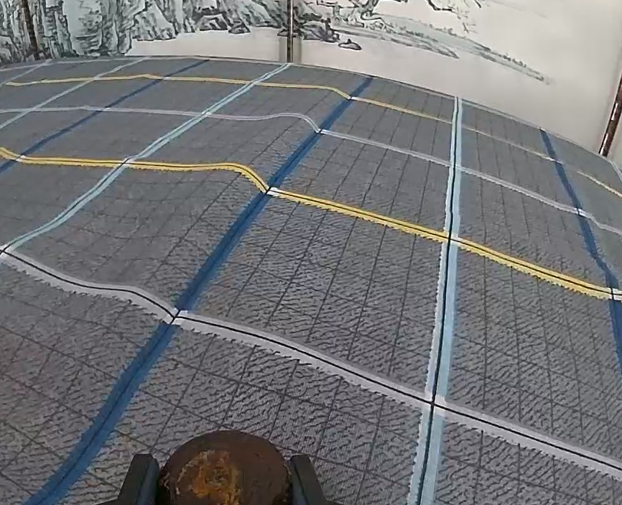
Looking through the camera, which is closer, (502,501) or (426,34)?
(502,501)

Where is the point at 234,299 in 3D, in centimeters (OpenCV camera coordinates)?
(-3.1, 1.9, 17.6)

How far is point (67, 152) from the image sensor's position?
290mm

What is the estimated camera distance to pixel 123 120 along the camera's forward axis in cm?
34.2

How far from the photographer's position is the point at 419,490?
12.0cm

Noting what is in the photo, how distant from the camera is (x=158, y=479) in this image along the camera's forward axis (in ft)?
0.320

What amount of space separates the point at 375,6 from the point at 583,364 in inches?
22.23

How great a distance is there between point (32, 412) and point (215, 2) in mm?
675

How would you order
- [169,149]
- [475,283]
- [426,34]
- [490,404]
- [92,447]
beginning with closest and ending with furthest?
[92,447]
[490,404]
[475,283]
[169,149]
[426,34]

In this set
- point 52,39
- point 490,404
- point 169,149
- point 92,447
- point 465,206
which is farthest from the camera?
point 52,39

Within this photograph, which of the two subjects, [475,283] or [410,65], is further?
[410,65]

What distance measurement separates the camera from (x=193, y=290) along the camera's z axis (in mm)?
178

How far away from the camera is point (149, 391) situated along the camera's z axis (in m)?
0.136

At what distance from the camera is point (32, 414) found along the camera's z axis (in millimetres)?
120

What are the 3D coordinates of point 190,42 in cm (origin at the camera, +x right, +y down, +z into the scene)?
(-17.6, -35.9, 66.0)

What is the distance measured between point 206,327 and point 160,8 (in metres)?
0.671

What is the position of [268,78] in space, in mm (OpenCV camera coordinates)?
(-37, -194, 462)

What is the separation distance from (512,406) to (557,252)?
0.137 meters

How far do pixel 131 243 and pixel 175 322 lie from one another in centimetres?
6.0

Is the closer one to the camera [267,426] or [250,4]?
[267,426]

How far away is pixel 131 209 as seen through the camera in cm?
22.6

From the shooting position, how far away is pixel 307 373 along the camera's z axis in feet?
0.494

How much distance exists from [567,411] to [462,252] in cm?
9.9
